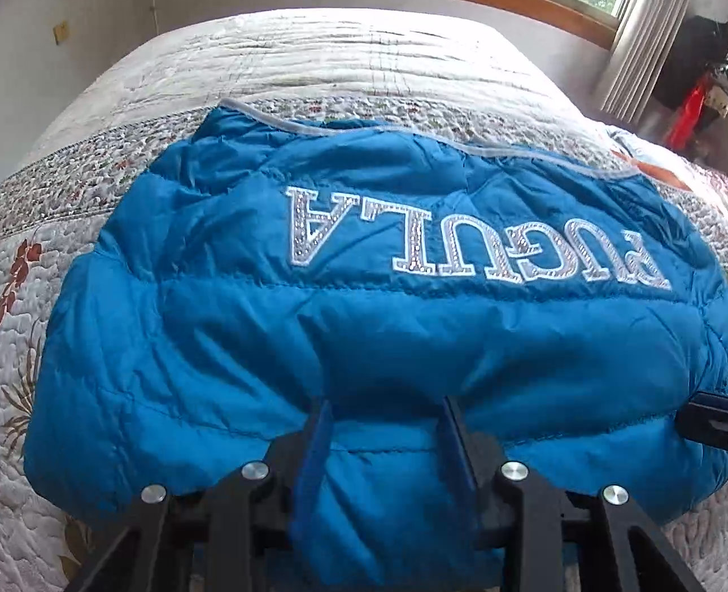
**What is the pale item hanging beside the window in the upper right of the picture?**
It is a curtain.

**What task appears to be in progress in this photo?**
Handling or folding a garment.

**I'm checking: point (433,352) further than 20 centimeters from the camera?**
no

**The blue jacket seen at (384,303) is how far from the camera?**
13 centimeters

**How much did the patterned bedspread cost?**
The photo cannot show that.

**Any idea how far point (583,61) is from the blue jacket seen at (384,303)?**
196 centimeters

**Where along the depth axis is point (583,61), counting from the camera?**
120 centimeters

